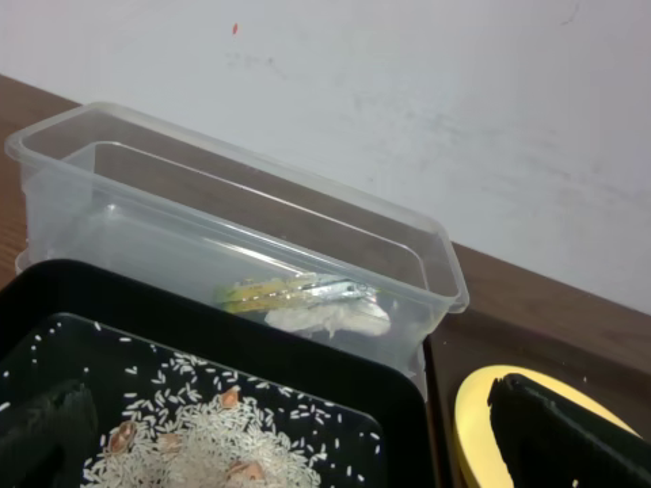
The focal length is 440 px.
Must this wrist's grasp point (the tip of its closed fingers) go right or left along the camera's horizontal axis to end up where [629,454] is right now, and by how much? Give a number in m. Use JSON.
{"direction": "right", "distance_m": 0.051}

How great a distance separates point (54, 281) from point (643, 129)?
63.0cm

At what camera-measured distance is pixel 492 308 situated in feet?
1.675

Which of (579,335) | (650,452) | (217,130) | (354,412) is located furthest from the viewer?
(217,130)

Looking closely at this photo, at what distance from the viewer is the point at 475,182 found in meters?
0.589

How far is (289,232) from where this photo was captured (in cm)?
40.6

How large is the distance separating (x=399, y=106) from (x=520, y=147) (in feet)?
0.516

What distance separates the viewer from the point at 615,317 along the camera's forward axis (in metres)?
0.608

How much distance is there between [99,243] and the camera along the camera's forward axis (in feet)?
0.951

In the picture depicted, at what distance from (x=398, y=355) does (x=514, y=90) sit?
1.239ft

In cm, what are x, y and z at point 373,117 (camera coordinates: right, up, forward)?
(6.0, 16.0, 56.3)

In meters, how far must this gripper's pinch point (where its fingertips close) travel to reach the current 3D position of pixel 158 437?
0.184

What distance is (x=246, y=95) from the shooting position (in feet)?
1.853

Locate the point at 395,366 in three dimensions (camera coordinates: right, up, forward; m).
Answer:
(0.050, -0.090, 0.327)

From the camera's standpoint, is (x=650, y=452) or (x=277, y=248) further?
(x=277, y=248)

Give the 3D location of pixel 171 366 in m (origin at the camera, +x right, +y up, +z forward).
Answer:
(-0.102, -0.081, 0.283)

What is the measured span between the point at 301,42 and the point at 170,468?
18.77 inches

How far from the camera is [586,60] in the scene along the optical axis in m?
0.514

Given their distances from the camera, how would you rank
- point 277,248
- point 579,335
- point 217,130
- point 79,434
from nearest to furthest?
point 79,434, point 277,248, point 579,335, point 217,130

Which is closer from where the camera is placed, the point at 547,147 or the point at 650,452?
the point at 650,452

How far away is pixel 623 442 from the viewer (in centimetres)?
6.7

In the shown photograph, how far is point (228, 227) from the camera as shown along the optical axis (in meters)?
0.267

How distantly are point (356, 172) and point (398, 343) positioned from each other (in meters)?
0.330

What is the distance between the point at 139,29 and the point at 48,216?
36.6 centimetres

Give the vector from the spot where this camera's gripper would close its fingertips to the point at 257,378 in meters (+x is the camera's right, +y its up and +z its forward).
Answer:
(-0.039, -0.059, 0.207)

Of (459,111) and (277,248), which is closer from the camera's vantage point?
(277,248)

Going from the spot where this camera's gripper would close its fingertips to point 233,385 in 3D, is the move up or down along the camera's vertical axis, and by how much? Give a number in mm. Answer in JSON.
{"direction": "down", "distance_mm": 60}
